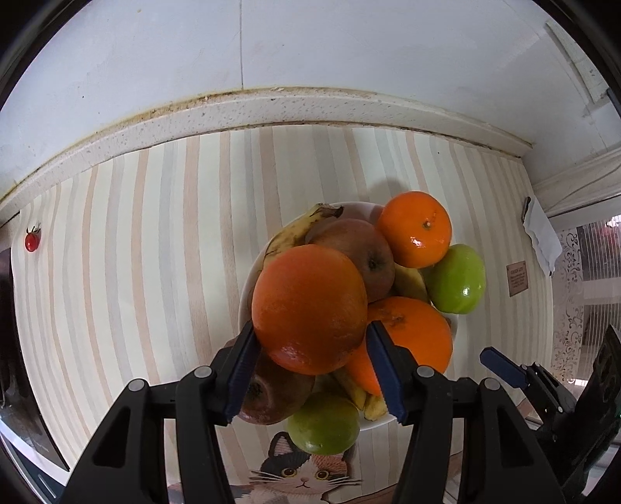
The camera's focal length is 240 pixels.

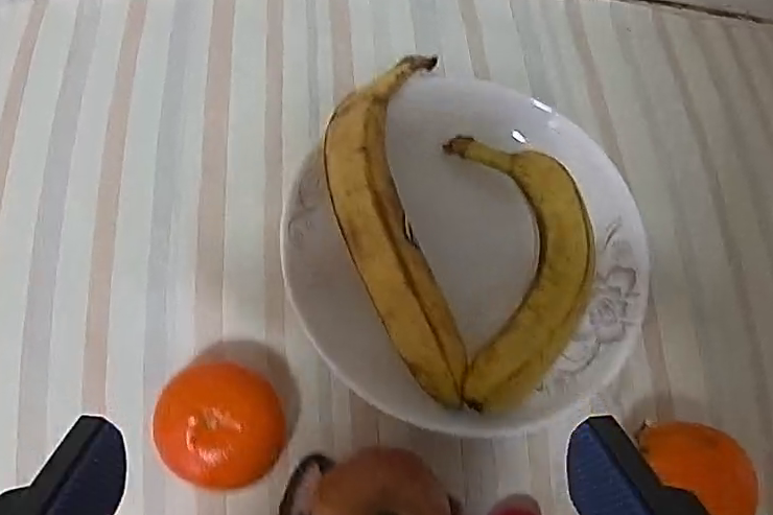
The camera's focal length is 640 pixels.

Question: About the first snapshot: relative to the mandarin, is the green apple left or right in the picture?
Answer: right

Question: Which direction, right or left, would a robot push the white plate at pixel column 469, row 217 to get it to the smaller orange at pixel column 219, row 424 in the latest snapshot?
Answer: left

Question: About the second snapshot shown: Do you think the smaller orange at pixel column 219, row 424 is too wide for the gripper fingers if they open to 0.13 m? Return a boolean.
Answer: false

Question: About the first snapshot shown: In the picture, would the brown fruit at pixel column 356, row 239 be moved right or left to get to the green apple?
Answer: right

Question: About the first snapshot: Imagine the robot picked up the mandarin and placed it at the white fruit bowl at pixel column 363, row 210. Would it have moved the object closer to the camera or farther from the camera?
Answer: farther

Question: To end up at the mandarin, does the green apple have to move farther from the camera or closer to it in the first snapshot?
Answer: closer

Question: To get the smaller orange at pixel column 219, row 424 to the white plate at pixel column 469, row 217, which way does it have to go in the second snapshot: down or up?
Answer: up

